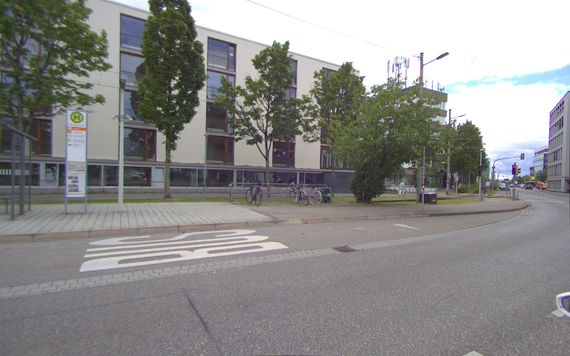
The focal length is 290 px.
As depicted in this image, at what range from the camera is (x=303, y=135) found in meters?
25.3

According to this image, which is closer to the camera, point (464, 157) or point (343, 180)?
point (343, 180)

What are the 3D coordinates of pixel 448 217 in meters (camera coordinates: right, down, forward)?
(6.84, 1.52, 12.39)

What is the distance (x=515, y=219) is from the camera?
12.6 meters

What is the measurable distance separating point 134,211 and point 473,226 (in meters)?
11.8

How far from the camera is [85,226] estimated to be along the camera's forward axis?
6.95 m

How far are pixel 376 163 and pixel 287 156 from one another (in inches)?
549

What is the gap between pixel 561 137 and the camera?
208 ft

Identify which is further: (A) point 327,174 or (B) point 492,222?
(A) point 327,174

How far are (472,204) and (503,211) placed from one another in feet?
7.34

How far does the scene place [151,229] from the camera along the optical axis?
24.5 ft

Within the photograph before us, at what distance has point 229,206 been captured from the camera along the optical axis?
12.0 m

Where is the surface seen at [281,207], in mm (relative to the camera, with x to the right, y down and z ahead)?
(-240, 1079, 11851)

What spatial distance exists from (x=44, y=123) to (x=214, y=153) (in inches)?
510

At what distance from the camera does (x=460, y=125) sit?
5368cm

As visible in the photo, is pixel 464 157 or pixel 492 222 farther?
pixel 464 157

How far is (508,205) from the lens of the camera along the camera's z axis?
60.8 ft

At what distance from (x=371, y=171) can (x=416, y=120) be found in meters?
3.92

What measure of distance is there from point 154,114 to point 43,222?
11.4m

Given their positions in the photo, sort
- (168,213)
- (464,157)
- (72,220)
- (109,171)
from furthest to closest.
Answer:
(464,157), (109,171), (168,213), (72,220)

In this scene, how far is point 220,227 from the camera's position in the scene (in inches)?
326

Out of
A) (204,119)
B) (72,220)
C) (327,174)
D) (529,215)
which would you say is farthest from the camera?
(327,174)

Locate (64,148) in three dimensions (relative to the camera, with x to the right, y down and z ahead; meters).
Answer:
(-6.76, -0.92, 8.87)
